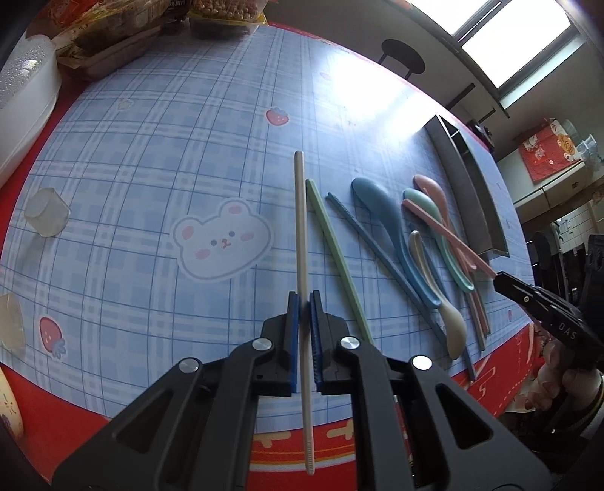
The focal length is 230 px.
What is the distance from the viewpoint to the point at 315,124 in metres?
0.23

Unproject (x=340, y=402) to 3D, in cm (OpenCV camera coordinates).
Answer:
(2.8, 11.6, 14.0)

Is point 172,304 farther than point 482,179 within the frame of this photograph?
No

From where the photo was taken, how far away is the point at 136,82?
0.522 feet

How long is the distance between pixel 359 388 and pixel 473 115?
2.00 metres

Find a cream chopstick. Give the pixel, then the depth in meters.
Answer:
(300, 227), 0.140 meters

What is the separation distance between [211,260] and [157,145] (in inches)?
4.24

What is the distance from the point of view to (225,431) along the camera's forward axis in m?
0.04

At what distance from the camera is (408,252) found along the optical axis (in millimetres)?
207

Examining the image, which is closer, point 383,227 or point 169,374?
point 169,374

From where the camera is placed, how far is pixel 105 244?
0.372ft

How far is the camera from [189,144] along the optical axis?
0.16 meters

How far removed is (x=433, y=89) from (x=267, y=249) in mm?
1623

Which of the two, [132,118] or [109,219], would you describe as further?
[132,118]

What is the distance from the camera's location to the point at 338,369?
7.0 centimetres

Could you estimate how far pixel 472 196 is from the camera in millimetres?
276

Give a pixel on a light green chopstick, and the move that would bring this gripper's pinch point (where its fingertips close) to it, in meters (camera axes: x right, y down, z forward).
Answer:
[336, 246], offset (0.027, -0.032, 0.048)

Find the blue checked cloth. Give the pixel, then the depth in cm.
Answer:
(151, 151), 14.7 cm

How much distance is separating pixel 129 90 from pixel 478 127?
168.2 cm

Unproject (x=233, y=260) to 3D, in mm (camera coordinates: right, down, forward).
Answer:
(-45, 12, 148)
